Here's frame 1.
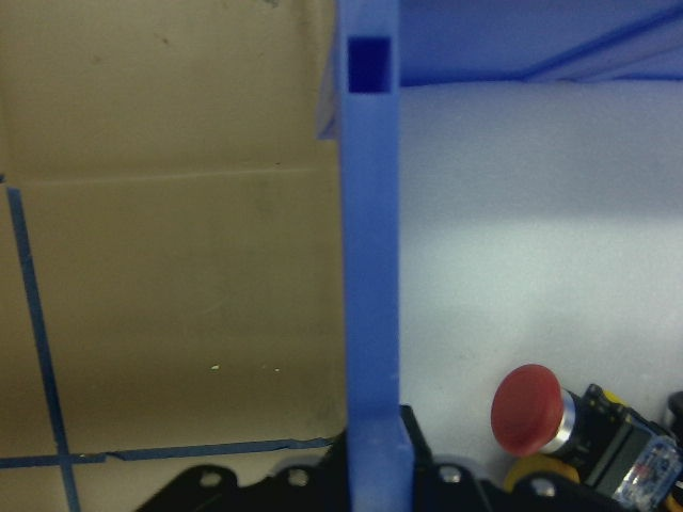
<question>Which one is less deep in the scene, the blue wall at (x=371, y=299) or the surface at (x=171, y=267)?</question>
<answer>the blue wall at (x=371, y=299)</answer>
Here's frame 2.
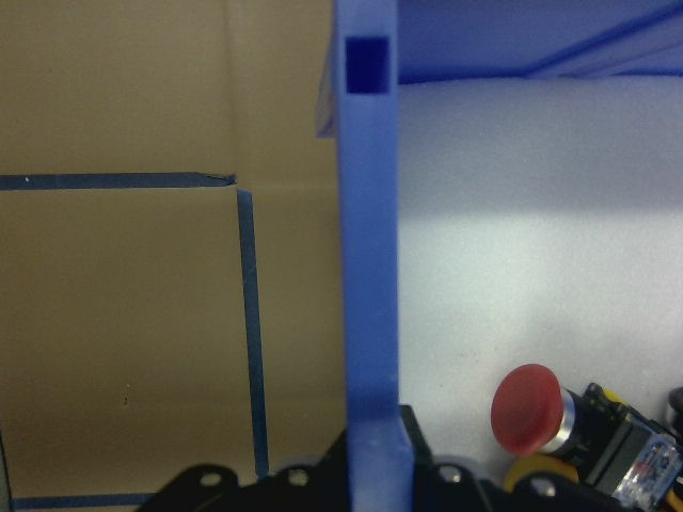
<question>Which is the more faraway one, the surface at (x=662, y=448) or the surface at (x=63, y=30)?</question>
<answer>the surface at (x=63, y=30)</answer>
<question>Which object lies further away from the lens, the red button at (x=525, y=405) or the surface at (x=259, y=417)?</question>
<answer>the surface at (x=259, y=417)</answer>
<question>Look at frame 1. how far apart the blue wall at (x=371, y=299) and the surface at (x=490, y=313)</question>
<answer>~11.6 inches</answer>
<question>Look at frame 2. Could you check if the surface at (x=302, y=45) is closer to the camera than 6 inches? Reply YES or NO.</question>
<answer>NO</answer>
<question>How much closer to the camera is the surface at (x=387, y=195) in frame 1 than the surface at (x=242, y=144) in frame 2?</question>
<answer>9.0 inches</answer>
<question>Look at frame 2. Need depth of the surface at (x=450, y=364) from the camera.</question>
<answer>~13.0 inches</answer>
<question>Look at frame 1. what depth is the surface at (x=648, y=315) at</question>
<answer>~15.2 inches</answer>
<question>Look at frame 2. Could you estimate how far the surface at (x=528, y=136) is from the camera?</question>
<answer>~12.1 inches</answer>
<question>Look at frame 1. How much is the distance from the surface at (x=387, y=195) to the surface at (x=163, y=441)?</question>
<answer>~15.6 inches</answer>
